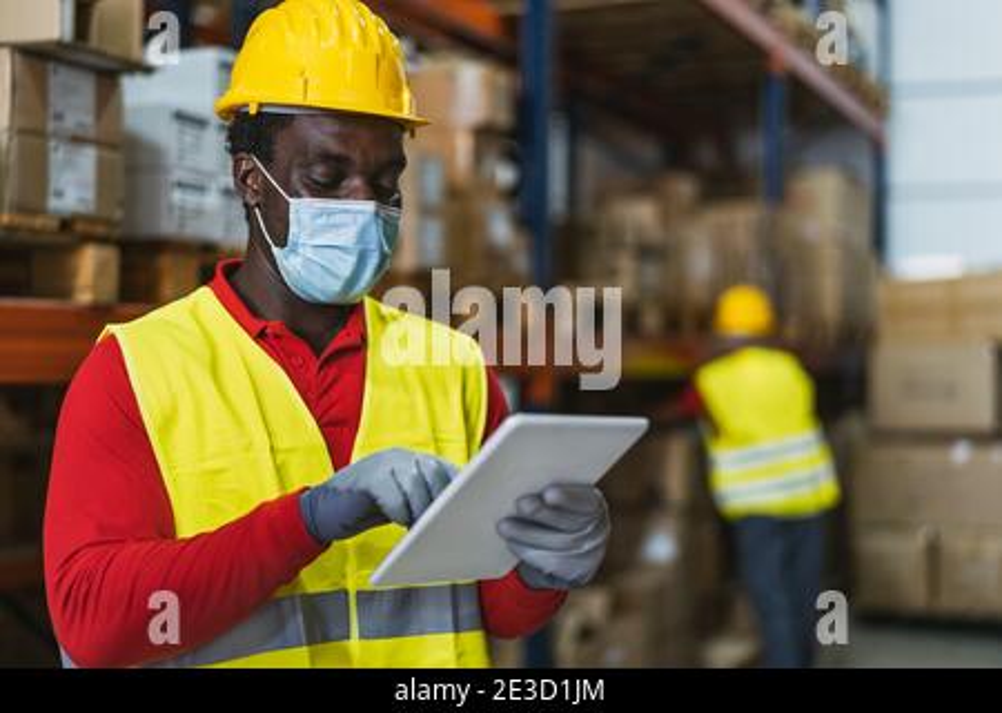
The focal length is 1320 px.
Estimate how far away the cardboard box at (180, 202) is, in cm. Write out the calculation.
Edge pixels: (125, 203), (224, 211)
Physical size ≈ 22.7 cm
Size in the image = √((224 - 125)² + (211 - 203)²) = 99 px
Depth = focal length × physical size / size in the image = 1320 × 22.7 / 99 = 302.7 cm
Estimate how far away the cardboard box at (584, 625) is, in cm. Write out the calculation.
Edge pixels: (588, 586), (588, 667)
Physical size ≈ 33.0 cm
Size in the image = 667 - 586 = 81 px
Depth = focal length × physical size / size in the image = 1320 × 33.0 / 81 = 537.8 cm
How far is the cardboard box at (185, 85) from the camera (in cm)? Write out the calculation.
Edge pixels: (124, 77), (226, 88)
Physical size ≈ 23.4 cm
Size in the image = √((226 - 124)² + (88 - 77)²) = 103 px
Depth = focal length × physical size / size in the image = 1320 × 23.4 / 103 = 299.9 cm
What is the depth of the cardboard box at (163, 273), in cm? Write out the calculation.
Edge pixels: (121, 273), (201, 273)
Physical size ≈ 18.2 cm
Size in the image = 201 - 121 = 80 px
Depth = focal length × physical size / size in the image = 1320 × 18.2 / 80 = 300.3 cm
